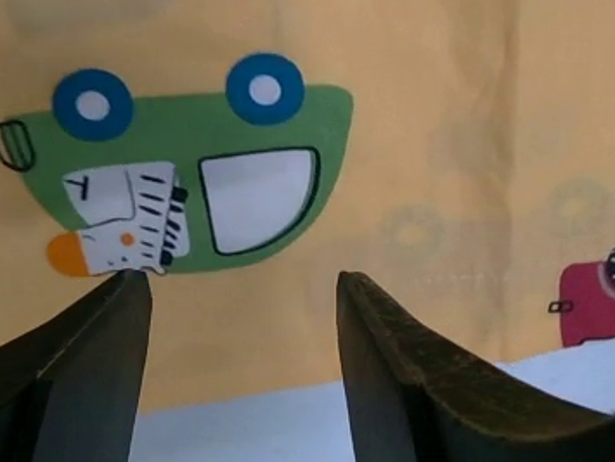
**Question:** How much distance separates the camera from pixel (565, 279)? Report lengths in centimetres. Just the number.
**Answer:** 20.8

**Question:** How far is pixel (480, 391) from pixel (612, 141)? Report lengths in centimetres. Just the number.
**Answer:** 13.3

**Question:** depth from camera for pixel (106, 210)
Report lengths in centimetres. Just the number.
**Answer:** 18.0

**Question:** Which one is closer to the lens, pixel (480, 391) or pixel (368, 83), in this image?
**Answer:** pixel (480, 391)

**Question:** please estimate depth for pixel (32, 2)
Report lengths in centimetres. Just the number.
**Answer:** 15.5

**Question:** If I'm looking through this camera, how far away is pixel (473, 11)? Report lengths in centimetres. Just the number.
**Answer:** 16.9

